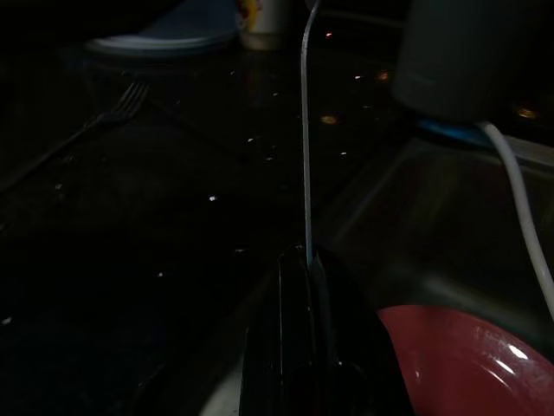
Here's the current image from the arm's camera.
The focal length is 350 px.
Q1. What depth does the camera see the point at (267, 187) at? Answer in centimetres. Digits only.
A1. 22.8

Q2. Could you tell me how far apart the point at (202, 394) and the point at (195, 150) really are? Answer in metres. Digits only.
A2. 0.173

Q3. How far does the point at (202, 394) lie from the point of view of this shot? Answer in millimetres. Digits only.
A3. 136

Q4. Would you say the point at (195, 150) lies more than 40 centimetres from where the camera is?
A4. No.

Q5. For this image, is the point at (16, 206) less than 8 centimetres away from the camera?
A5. No.

